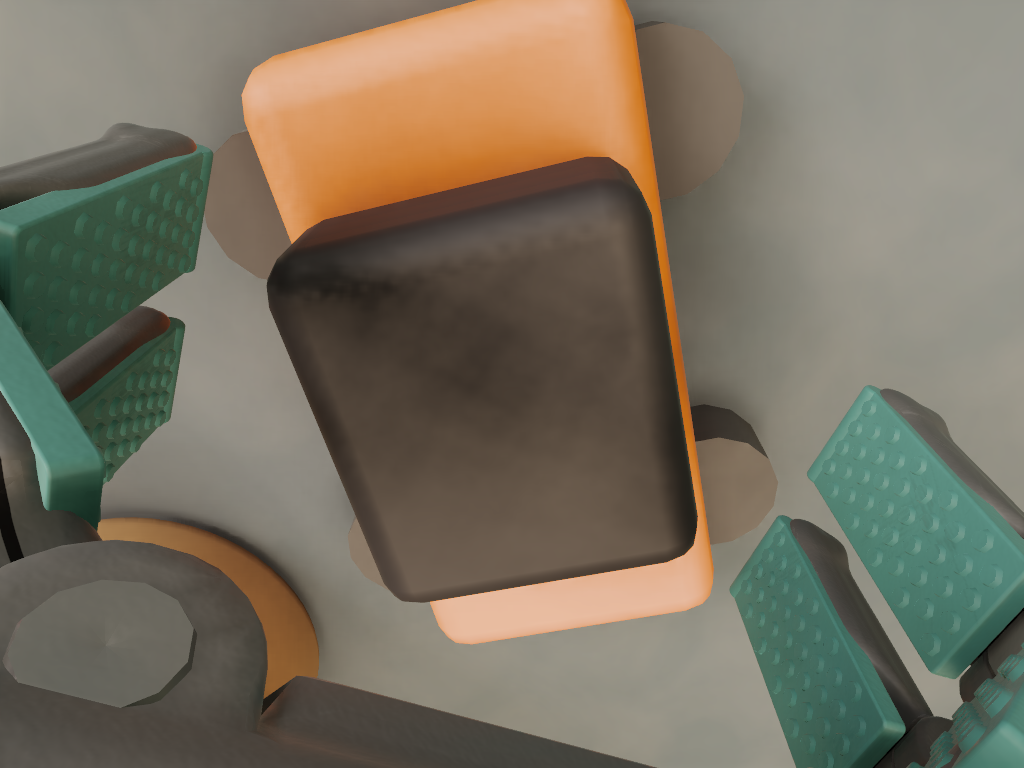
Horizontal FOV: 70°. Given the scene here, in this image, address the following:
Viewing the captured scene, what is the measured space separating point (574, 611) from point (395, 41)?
0.474 ft

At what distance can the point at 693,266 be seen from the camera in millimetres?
188

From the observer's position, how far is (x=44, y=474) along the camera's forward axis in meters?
0.05

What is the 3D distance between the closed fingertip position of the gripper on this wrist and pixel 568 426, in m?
0.01

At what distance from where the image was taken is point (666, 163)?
0.521 ft

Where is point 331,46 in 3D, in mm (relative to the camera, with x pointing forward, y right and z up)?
(139, -35, 65)

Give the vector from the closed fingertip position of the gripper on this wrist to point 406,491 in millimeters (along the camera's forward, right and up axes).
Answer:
(9, -19, -18)

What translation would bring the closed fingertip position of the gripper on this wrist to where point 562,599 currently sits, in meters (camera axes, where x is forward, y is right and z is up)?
(0.066, 0.014, -0.055)

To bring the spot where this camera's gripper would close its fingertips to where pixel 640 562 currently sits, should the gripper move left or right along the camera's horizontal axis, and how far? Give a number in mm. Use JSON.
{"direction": "right", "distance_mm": 26}

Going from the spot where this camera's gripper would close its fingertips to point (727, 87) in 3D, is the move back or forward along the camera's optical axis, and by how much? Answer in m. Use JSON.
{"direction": "forward", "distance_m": 0.022}

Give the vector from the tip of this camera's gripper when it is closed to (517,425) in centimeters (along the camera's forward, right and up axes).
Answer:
(0.2, 0.2, -0.5)

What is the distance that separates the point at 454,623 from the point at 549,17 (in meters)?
0.15

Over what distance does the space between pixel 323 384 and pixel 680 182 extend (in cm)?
8.9

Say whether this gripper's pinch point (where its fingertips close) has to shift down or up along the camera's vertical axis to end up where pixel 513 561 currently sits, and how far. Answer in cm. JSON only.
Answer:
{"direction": "down", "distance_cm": 3.3}

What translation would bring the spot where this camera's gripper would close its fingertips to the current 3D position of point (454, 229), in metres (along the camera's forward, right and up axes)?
(-0.011, -0.009, 0.028)

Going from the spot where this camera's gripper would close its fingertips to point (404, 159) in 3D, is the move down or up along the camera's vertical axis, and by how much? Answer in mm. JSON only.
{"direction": "up", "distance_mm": 47}

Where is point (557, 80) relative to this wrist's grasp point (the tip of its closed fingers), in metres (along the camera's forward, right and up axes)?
(0.007, 0.009, 0.059)

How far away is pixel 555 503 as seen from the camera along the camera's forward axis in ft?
0.46

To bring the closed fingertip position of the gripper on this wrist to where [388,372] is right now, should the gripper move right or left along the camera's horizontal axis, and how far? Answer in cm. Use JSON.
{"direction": "left", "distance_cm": 2.1}

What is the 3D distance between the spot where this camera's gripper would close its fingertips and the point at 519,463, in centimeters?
1.3
